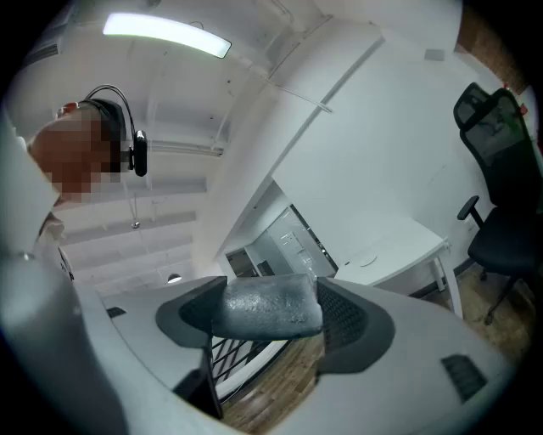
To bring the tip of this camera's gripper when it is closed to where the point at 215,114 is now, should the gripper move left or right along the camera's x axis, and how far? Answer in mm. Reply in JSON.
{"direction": "left", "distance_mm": 918}

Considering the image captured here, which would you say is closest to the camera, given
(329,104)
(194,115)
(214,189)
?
(329,104)

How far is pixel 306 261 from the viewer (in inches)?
159.56

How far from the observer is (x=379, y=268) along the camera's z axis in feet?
2.216

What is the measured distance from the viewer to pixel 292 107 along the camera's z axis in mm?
1284

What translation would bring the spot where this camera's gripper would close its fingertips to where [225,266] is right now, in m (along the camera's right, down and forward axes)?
(-1.627, 1.769, 4.259)

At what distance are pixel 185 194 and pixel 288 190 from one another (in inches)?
101.30

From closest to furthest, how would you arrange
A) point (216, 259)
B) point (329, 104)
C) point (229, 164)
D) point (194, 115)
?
point (329, 104), point (194, 115), point (229, 164), point (216, 259)

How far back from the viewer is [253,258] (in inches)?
206.69

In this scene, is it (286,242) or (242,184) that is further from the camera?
(286,242)

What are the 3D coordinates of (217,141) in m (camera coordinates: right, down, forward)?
(-0.951, -1.370, 2.035)

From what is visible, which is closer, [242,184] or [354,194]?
[354,194]

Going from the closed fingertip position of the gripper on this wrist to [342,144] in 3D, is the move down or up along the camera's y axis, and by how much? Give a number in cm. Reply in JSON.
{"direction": "up", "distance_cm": 79.5}

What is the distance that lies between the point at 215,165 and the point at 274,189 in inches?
76.02

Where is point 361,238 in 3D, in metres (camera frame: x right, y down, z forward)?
(0.949, 0.225, 1.153)

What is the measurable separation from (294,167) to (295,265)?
3756mm

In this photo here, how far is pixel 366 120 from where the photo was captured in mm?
880

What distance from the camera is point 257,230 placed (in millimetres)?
4997

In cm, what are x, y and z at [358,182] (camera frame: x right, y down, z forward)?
(87.1, -33.8, 108.4)

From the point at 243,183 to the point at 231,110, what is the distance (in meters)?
1.309

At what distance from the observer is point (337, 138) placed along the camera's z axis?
3.651 ft

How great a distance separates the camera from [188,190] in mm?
2767

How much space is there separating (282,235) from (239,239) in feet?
6.379

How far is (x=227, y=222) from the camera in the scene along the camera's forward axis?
8.691ft

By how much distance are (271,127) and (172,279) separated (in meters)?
5.440

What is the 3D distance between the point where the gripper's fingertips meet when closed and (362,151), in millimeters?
1433
